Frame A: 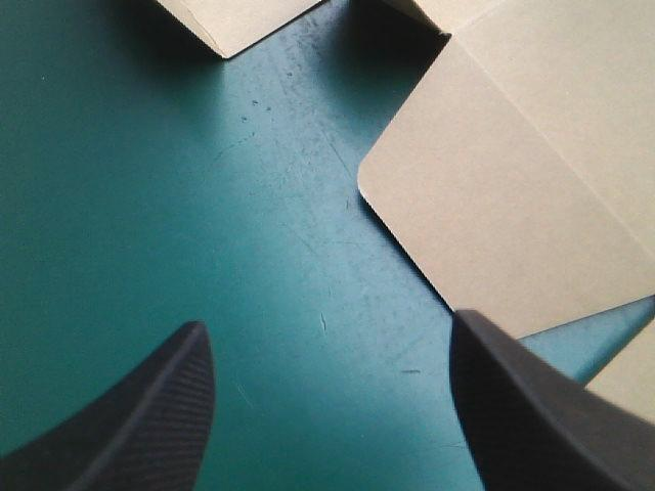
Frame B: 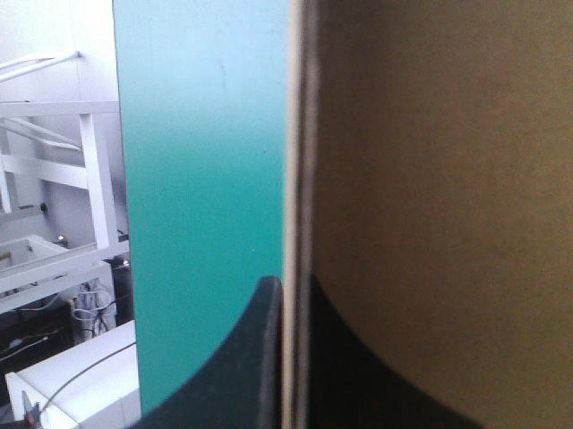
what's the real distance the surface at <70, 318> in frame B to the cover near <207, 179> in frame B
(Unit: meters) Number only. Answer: 2.035
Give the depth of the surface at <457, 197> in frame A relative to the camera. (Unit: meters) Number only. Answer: 0.288
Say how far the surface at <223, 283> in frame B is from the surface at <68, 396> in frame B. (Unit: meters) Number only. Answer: 1.329
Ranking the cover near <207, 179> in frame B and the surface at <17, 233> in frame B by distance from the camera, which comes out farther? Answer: surface at <17, 233> in frame B
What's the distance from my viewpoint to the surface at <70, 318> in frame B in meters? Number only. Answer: 2.057
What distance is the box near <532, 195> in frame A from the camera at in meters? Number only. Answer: 0.285
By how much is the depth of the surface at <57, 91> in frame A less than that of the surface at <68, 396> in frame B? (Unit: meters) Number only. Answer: 1.057
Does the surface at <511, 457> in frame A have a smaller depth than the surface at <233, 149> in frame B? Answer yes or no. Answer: yes
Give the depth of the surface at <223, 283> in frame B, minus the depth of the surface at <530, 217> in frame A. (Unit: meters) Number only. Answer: 0.074
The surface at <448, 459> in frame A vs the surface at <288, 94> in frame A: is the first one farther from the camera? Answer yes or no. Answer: no
